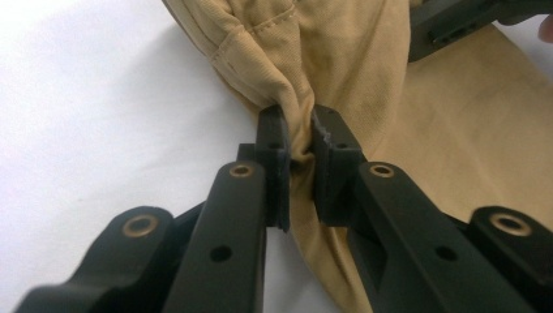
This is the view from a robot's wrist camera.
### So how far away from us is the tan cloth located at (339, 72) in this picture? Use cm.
About 10.1 centimetres from the camera.

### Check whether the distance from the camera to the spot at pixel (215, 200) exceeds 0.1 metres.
Nope

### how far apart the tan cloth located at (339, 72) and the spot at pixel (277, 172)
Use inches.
Straight line: 1.9 inches.

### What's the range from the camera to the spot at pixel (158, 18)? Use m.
That's 0.126 metres.

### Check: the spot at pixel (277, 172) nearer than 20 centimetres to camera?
Yep

